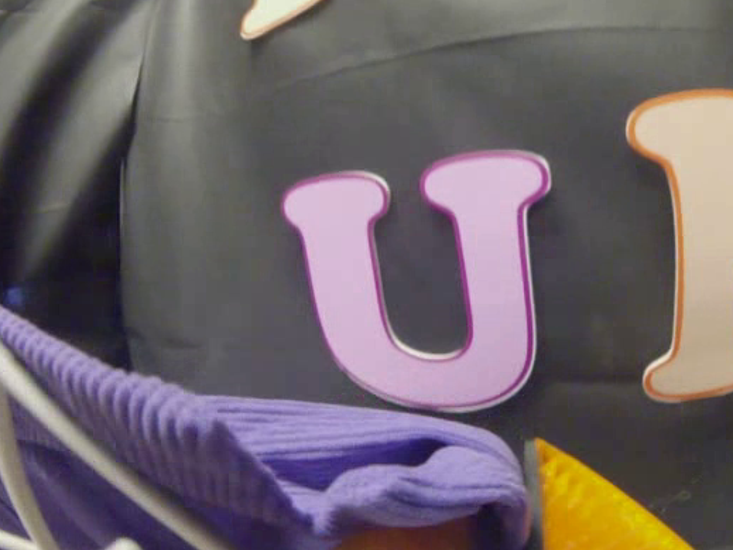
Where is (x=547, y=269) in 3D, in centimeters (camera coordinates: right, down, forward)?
(15.2, -0.5, 36.0)

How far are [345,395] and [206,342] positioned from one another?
208 millimetres

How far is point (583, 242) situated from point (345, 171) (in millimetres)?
257

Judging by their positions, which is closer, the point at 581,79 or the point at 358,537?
the point at 358,537

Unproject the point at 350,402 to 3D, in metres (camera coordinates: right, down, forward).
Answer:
(-0.024, 0.160, 0.493)

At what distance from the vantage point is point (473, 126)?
38.4 cm

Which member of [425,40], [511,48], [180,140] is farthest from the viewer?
[180,140]

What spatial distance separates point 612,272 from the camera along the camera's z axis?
1.077ft

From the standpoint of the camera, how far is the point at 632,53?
298mm

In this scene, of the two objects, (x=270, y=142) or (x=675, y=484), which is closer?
(x=675, y=484)

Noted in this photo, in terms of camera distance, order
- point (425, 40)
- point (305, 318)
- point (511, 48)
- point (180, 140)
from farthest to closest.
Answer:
point (180, 140) → point (305, 318) → point (425, 40) → point (511, 48)

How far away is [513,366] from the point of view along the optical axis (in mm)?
389

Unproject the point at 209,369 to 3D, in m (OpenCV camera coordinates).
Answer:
(-0.217, 0.139, 0.571)

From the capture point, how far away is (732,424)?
289mm

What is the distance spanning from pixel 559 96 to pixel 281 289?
0.375 metres

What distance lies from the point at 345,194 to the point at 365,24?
0.747 ft

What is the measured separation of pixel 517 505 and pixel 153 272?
24.58 inches

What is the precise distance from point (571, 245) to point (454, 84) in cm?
20.8

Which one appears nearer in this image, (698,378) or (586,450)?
(698,378)

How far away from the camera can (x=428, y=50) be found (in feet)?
1.331

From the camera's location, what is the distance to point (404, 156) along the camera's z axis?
42.7 cm

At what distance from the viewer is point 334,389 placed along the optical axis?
0.501m

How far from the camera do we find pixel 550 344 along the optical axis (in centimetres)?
36.8
